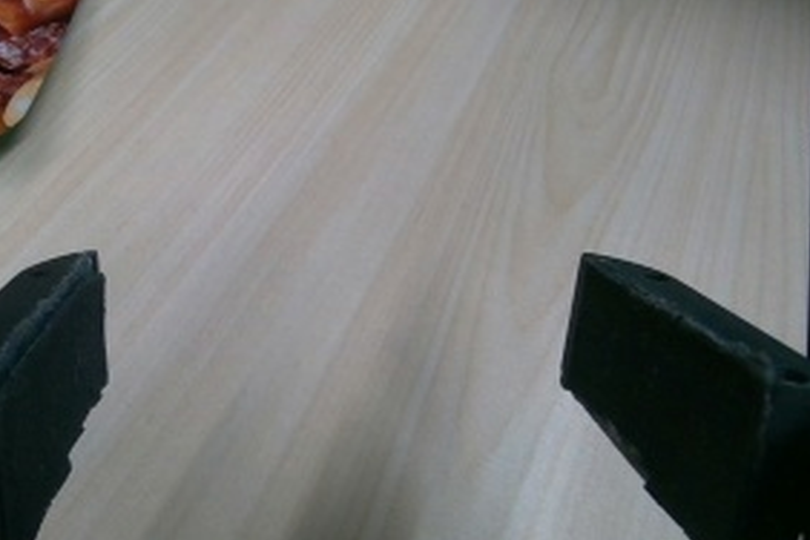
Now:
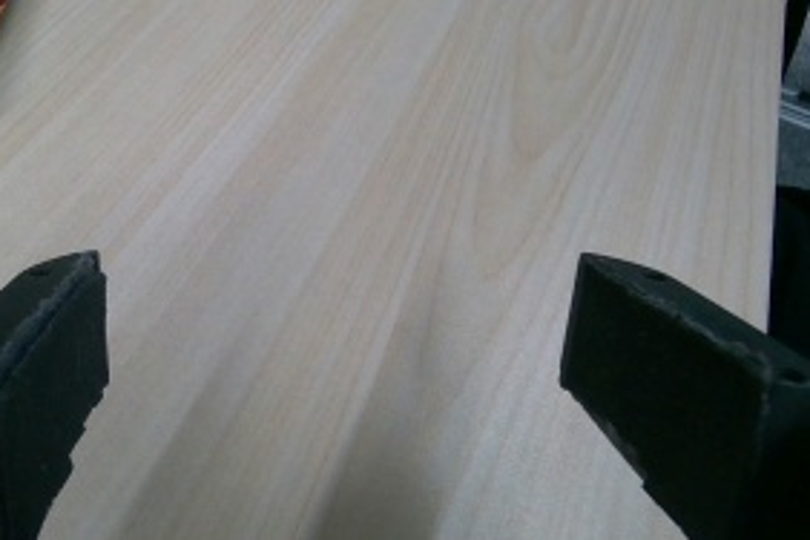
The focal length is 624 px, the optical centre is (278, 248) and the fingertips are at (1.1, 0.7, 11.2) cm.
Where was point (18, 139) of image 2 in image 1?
[66, 187]
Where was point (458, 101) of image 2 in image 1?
[491, 151]
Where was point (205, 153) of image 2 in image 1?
[246, 202]
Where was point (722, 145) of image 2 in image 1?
[755, 195]
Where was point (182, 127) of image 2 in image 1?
[223, 176]
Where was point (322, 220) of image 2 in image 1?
[360, 269]
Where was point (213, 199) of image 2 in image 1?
[255, 247]
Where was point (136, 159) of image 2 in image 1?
[179, 207]
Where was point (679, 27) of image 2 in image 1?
[708, 76]
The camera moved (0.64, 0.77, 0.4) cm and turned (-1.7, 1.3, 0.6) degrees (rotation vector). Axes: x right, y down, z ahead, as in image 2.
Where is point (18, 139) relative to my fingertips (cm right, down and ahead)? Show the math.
Same point in image 1: (66, 187)
Lens distortion: small
With the camera's turn undone = (66, 187) rotated by (1.7, -1.3, -0.6) degrees = (49, 170)
Shift in x = 49 - 18 = 31 px
Pixels from centre = 49 - 278 = -229 px
Depth = (focal length * move right - pixels from centre * move ahead) / shift = (624 * 0.64 - (-229) * 0.4) / 31 = (399.36 - (-91.6)) / 31 = 490.96 / 31 = 15.8 cm
Right of the camera = (x - centre x) * depth / focal length = (18 - 278) * 15.8 / 624 = -6.6 cm
Down from the camera = (y - centre y) * depth / focal length = (139 - 248) * 15.8 / 624 = -2.8 cm
From the fingertips = (right, down, depth) - fingertips = (-6.6, -2.8, 15.8) - (1.1, 0.7, 11.2) = (-7.7, -3.5, 4.6) cm
Between the fingers? no
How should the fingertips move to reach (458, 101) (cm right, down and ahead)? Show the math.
Same point in image 1: (491, 151)
Lens distortion: small
With the camera's turn undone = (491, 151) rotated by (1.7, -1.3, -0.6) degrees = (475, 131)
Shift in y = 131 - 101 = 30 px
Pixels from centre = 131 - 248 = -117 px
Depth = (focal length * move down - pixels from centre * move ahead) / shift = (624 * 0.77 - (-117) * 0.4) / 30 = (480.48 - (-46.8)) / 30 = 527.28 / 30 = 17.6 cm
Right of the camera = (x - centre x) * depth / focal length = (458 - 278) * 17.6 / 624 = 5.1 cm
Down from the camera = (y - centre y) * depth / focal length = (101 - 248) * 17.6 / 624 = -4.1 cm
From the fingertips = (right, down, depth) - fingertips = (5.1, -4.1, 17.6) - (1.1, 0.7, 11.2) = (4.0, -4.8, 6.4) cm
Between the fingers? no
